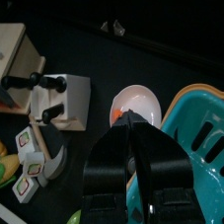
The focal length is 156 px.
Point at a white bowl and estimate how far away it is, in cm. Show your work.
Location: (134, 104)
Endpoints: (112, 105), (160, 106)
Apparent span = sqrt((160 - 112)**2 + (106 - 105)**2) = 48 px
Actual span ~ 11.2 cm
Distance = focal length * actual span / apparent span = 156 * 11.2 / 48 = 36.4 cm
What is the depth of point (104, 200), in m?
0.070
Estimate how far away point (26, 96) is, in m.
0.430
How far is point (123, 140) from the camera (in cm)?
9.3
